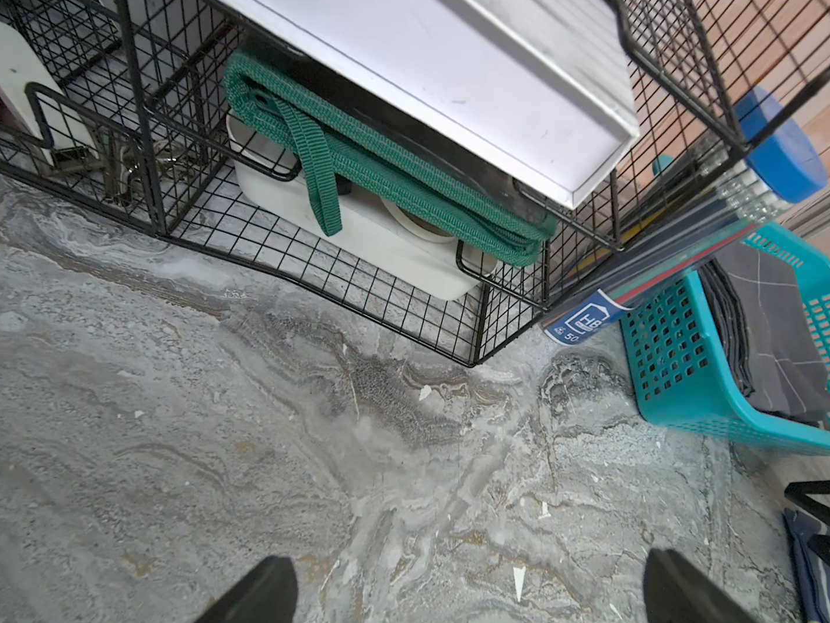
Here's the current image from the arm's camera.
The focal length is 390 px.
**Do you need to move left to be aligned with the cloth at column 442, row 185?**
yes

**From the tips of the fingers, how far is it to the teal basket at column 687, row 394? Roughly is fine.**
approx. 28 cm

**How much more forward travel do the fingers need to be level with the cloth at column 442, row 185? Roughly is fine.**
approx. 15 cm

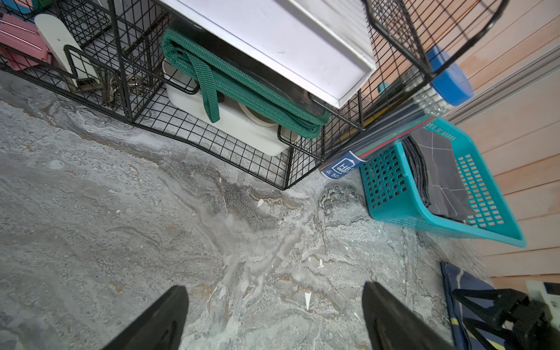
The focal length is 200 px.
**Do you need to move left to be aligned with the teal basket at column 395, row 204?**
no

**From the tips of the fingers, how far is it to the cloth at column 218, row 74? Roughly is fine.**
approx. 18 cm

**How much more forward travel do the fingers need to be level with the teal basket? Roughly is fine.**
approx. 19 cm

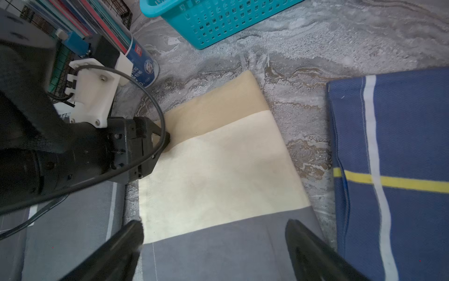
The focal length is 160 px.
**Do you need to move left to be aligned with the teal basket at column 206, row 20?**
yes

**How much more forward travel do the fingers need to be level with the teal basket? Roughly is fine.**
approx. 24 cm

